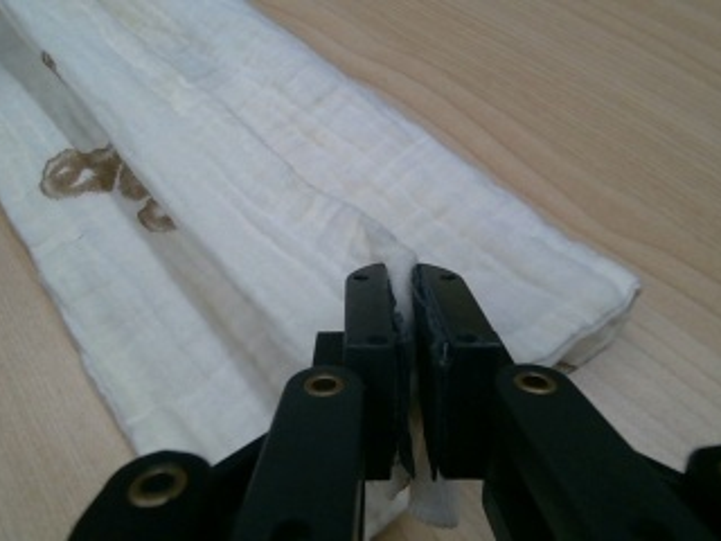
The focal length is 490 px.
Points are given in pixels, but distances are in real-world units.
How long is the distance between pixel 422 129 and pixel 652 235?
87 millimetres

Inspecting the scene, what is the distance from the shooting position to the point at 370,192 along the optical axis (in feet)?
0.562

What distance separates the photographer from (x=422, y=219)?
16.2 centimetres

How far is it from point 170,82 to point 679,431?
0.210m

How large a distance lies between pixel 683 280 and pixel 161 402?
0.162m

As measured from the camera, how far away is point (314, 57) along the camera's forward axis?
0.671 feet

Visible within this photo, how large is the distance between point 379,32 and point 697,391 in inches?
7.54

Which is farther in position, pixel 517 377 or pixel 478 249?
pixel 478 249

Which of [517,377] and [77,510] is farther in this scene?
[77,510]

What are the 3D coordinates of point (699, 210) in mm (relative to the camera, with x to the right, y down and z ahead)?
(118, -21, 169)

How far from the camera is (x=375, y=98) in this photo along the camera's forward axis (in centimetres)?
19.5

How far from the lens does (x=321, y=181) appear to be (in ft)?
0.576

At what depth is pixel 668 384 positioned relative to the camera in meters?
0.139

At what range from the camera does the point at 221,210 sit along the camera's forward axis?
0.518 feet

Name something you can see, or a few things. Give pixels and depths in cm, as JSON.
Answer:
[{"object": "cloth", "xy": [255, 213], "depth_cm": 15.4}]

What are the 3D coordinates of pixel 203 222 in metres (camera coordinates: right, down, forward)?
(-0.049, -0.015, 0.155)

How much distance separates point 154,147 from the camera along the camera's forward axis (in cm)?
17.5

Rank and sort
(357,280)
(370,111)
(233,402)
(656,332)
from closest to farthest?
(357,280) → (233,402) → (656,332) → (370,111)
